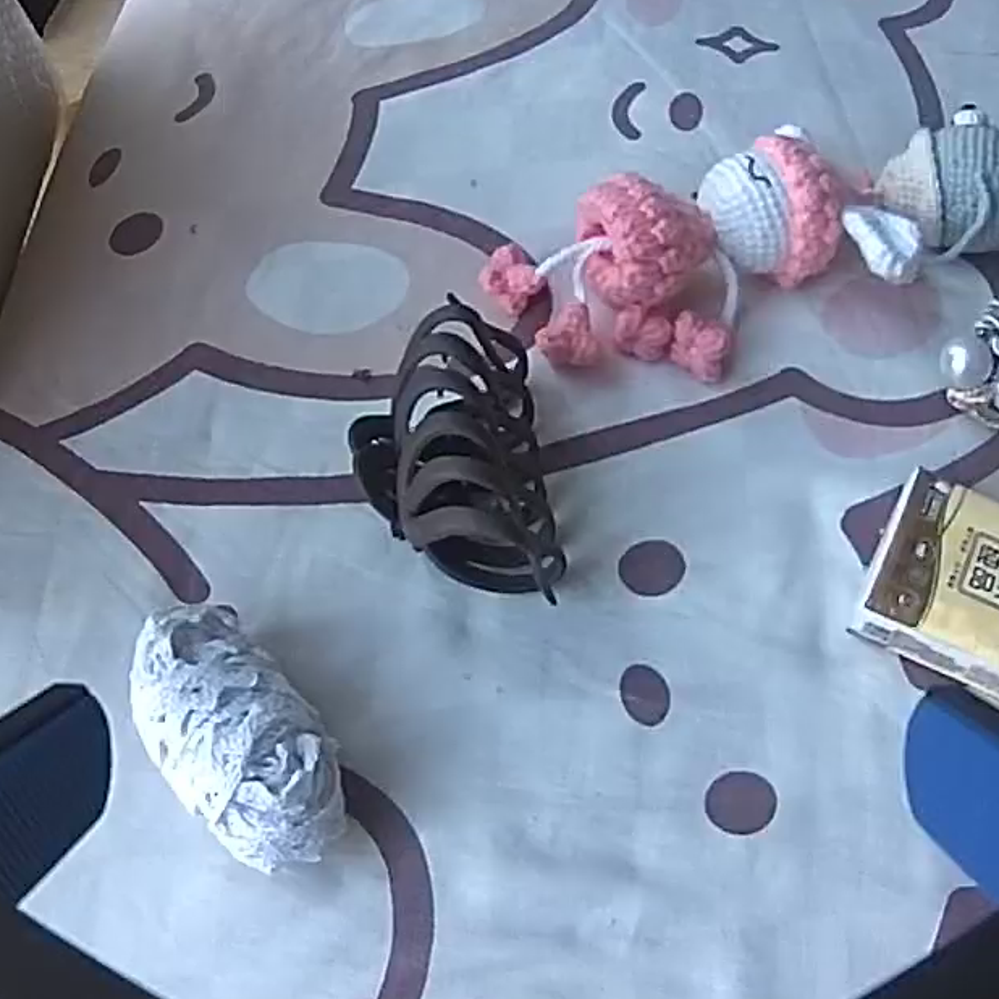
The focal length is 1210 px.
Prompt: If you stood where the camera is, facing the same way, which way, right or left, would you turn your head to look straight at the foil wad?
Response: left

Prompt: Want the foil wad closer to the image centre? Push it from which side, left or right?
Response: left

